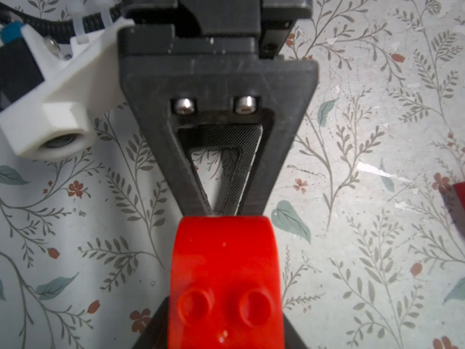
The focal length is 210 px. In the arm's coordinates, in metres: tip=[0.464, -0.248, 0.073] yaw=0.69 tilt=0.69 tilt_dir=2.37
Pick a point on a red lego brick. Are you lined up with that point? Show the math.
Red lego brick: pixel (226, 316)
Spot straight below the gripper: (216, 306)
Error right in the image ≈ 0.006 m
Error up in the image ≈ 0.008 m (measured parallel to the ground, though from here the point appears below the landing spot)
Image right, in the arm's axes = (cos(yaw), sin(yaw)) = (cos(0.69), sin(0.69)) = (0.771, 0.637)
Image up, in the arm's axes = (-sin(yaw), cos(yaw)) = (-0.637, 0.771)
Move = error right × image right + error up × image up = 0.006 × (0.771, 0.637) + 0.008 × (-0.637, 0.771) = (0.000, 0.010) m
Goal = tip + move = (0.464, -0.248) + (0.000, 0.010) = (0.464, -0.238) m
Distance to move = √(0.000² + 0.010²) = 0.010 m
Lined up (within 0.02 m)? 0.010 < 0.02, so yes
